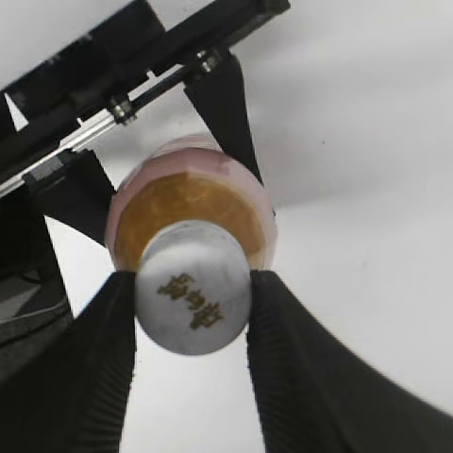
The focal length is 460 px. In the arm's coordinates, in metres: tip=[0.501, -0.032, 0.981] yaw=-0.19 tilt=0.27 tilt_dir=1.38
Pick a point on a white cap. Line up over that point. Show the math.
White cap: pixel (193, 298)
Where the gripper would land: (194, 306)
Gap right in the image ≈ -0.001 m
Gap up in the image ≈ 0.009 m
Image right, in the arm's axes = (cos(yaw), sin(yaw)) = (cos(-0.19), sin(-0.19)) = (0.982, -0.189)
Image up, in the arm's axes = (-sin(yaw), cos(yaw)) = (0.189, 0.982)
Move = gap right * image right + gap up * image up = -0.001 * (0.982, -0.189) + 0.009 * (0.189, 0.982) = (0.001, 0.009) m
Goal = tip + move = (0.501, -0.032) + (0.001, 0.009) = (0.502, -0.023) m
Distance to move = sqrt(0.001^2 + 0.009^2) = 0.009 m
Already lined up (within 0.02 m)? 0.009 < 0.02, so yes
